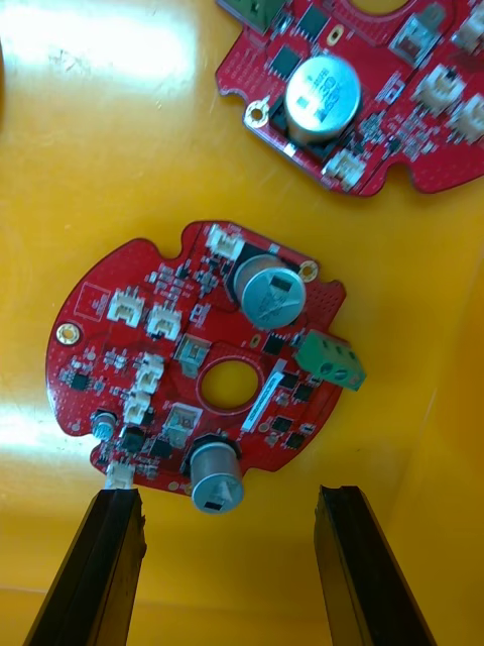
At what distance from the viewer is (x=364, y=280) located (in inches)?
4.75

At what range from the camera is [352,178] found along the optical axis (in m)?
0.094

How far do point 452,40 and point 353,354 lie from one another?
82mm

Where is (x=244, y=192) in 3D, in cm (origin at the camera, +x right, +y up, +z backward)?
(0.3, 3.4, -11.3)

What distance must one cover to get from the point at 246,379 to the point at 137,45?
9.8cm

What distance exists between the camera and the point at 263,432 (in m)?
0.132

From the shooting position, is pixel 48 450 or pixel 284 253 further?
pixel 48 450

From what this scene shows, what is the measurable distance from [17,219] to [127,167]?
1.42 inches

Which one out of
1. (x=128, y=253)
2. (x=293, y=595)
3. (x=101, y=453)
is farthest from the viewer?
(x=293, y=595)

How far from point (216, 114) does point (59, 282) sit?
6.7 centimetres

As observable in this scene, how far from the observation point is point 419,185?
9.9 centimetres

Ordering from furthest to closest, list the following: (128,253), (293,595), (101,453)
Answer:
(293,595) → (101,453) → (128,253)

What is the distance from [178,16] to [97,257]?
6.7 centimetres

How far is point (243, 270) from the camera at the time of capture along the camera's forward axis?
0.335 feet

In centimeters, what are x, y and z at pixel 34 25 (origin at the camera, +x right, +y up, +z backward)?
(-5.0, 7.3, -10.0)

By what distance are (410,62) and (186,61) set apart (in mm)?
56

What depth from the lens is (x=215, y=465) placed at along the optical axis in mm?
118

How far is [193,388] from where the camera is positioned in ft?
0.398

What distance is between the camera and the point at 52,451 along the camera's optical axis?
13.8 cm

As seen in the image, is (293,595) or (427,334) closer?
(427,334)

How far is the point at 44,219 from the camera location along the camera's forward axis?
0.375ft

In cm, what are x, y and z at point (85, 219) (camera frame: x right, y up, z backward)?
(-4.3, 2.7, -11.4)
